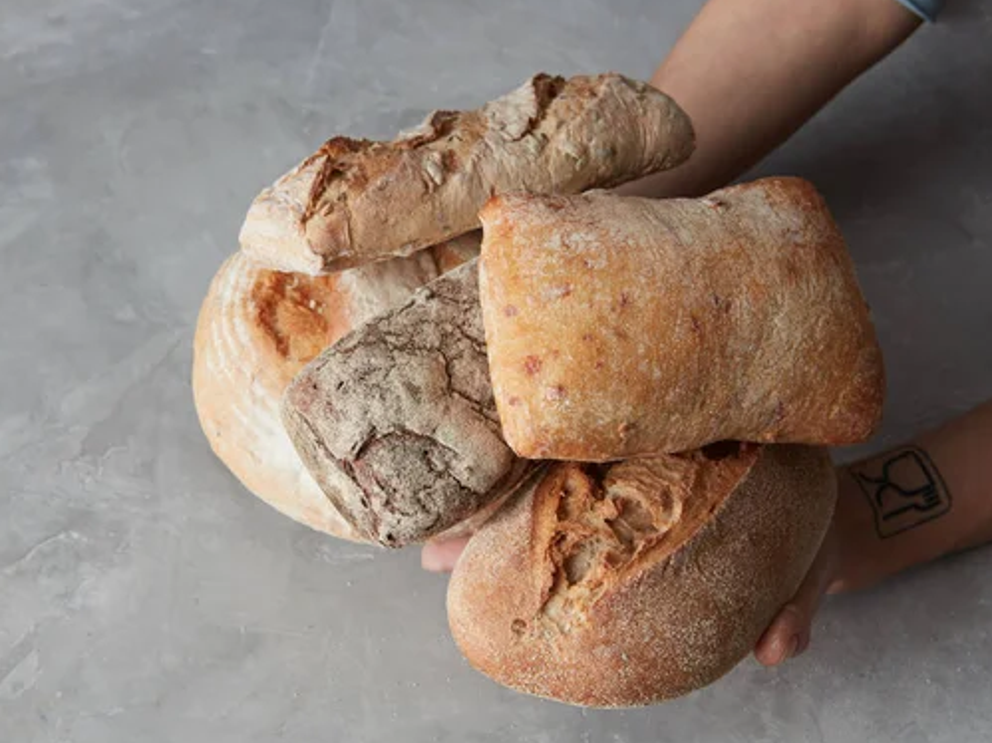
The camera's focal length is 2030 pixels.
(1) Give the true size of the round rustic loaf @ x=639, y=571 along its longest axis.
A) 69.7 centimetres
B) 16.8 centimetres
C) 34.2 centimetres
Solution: B
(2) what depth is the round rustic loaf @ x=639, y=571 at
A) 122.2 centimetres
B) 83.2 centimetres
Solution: B
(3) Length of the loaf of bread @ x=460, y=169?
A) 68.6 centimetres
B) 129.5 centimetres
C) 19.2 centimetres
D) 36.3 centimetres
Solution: C
